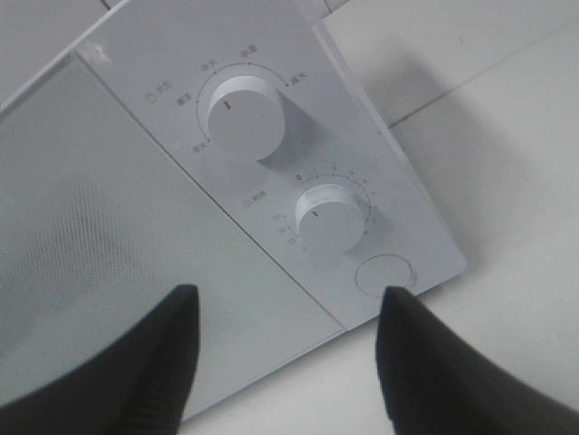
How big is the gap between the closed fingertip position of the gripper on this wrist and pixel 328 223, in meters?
0.12

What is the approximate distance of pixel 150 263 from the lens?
26.9 centimetres

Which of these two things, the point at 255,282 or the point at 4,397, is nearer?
the point at 255,282

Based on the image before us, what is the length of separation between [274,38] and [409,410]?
0.525ft

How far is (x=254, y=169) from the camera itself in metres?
0.24

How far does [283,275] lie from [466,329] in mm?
114

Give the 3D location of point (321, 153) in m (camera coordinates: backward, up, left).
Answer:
(-0.233, 0.024, -0.016)

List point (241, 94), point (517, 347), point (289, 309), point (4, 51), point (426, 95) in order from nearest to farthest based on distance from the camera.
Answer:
point (241, 94) → point (517, 347) → point (289, 309) → point (426, 95) → point (4, 51)

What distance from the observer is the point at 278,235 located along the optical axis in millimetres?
259

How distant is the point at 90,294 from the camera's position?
0.28 metres

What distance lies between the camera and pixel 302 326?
302mm

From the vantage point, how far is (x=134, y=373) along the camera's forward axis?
75mm

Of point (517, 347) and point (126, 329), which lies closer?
point (517, 347)

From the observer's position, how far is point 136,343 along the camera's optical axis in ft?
0.28

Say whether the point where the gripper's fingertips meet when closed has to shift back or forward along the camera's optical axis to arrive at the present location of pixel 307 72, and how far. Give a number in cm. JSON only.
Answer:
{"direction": "forward", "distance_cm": 9.0}

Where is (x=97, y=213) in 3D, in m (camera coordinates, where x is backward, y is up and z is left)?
(-0.248, -0.007, 0.105)

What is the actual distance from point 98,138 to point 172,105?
42 millimetres

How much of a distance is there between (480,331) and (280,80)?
0.608 ft

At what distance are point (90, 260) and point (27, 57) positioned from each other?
2.075 ft

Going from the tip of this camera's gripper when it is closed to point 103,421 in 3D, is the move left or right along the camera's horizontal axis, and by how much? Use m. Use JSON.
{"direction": "left", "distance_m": 0.025}

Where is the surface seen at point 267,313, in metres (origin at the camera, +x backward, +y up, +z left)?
(-0.294, -0.073, 0.015)

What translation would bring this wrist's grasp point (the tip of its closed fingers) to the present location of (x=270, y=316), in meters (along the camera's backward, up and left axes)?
(-0.176, -0.045, 0.013)

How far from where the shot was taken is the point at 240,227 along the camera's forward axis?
0.26m

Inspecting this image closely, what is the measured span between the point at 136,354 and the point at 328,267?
0.653 feet

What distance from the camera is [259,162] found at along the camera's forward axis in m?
0.23

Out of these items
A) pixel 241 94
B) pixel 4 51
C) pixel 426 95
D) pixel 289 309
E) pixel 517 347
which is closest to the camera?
pixel 241 94

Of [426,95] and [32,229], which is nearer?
[32,229]
